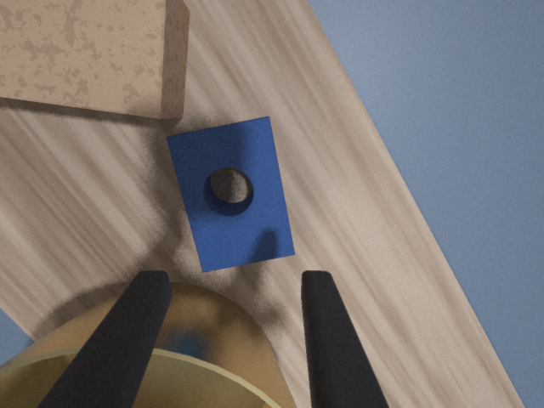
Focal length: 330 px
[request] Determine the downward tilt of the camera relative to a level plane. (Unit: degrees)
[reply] 75°
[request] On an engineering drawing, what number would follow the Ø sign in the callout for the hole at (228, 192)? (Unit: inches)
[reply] 0.8 inches
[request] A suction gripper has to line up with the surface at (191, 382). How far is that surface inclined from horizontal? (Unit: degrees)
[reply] 0°
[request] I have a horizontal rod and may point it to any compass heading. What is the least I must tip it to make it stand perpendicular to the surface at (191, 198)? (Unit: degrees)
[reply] 90°
